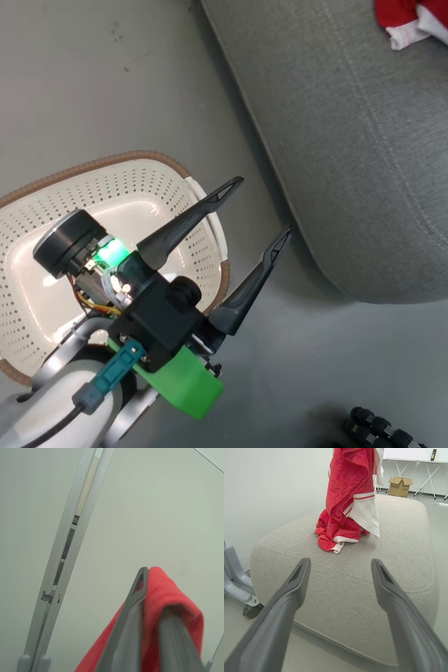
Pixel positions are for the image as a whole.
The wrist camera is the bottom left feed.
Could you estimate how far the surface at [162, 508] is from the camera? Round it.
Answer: 64 centimetres
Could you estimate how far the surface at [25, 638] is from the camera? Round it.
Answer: 64 centimetres
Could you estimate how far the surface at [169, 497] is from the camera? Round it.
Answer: 63 centimetres
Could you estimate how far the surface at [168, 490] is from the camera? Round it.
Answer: 62 centimetres
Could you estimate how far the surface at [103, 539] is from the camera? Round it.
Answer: 62 centimetres
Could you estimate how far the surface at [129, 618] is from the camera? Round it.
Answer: 7 centimetres
